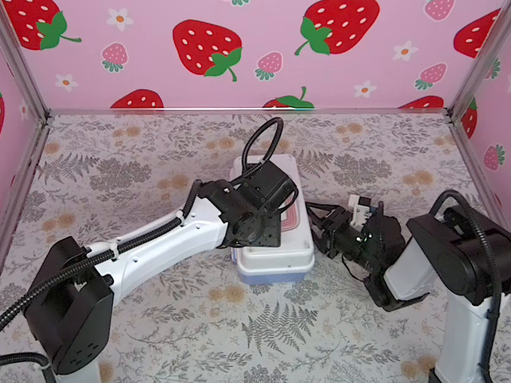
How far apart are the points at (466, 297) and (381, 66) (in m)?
0.75
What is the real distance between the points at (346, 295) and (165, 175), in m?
0.51
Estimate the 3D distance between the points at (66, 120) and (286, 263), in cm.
74.9
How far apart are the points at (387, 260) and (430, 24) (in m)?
0.62
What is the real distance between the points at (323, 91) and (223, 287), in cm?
62.1
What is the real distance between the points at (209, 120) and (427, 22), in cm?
60.8
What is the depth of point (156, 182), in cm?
109.6
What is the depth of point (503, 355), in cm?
83.2
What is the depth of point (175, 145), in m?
1.17
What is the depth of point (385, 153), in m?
1.15
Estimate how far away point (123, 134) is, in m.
1.19
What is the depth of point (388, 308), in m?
0.77
